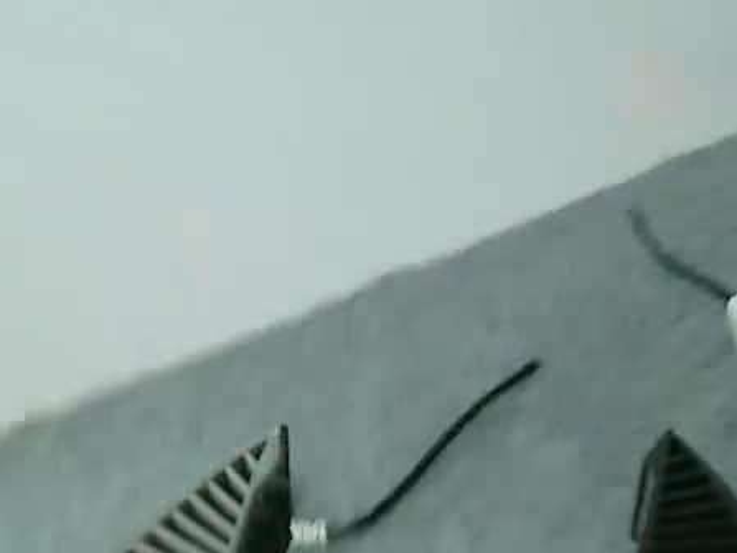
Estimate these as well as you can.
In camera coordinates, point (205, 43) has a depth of 413 mm.
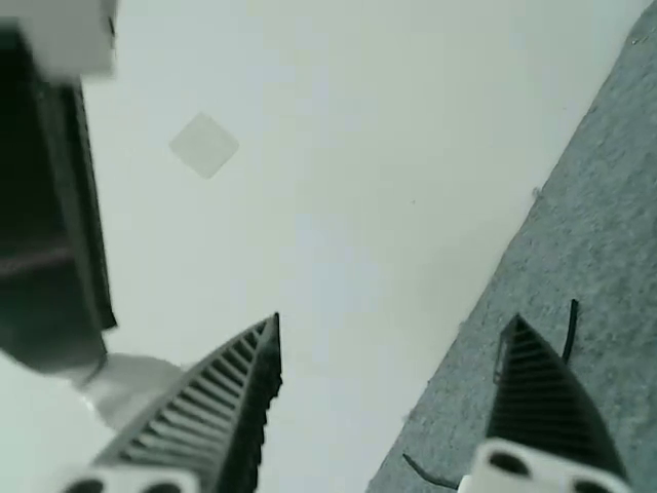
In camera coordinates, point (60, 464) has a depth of 429 mm.
